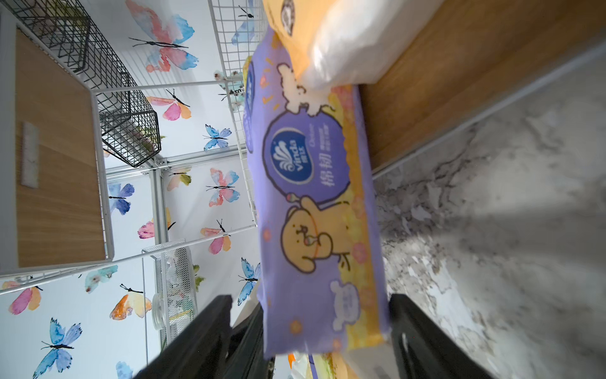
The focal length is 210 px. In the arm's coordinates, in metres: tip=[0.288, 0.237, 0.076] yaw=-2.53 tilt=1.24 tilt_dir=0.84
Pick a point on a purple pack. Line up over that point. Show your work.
Purple pack: at (323, 297)
Going straight down, the gripper lands at: (433, 260)
Gap right in the picture ≈ 0.005 m (measured in the arm's xy plane; from this camera angle, the point appears left of the landing spot)
Gap up in the picture ≈ 0.016 m (measured in the arm's xy plane; from this camera angle, the point appears below the landing spot)
Picture right, in the arm's axes = (cos(yaw), sin(yaw)) = (cos(-2.53), sin(-2.53)) = (-0.819, -0.574)
Picture up, in the arm's axes = (-sin(yaw), cos(yaw)) = (0.574, -0.819)
Move = gap right × picture right + gap up × picture up = 0.005 × (-0.819, -0.574) + 0.016 × (0.574, -0.819) = (0.005, -0.016) m
Target = tip + move = (0.288, 0.237) + (0.005, -0.016) = (0.293, 0.221) m
Length of the move = √(0.005² + (-0.016)²) = 0.017 m
Lined up already (within 0.02 m)? 0.017 < 0.02, so yes
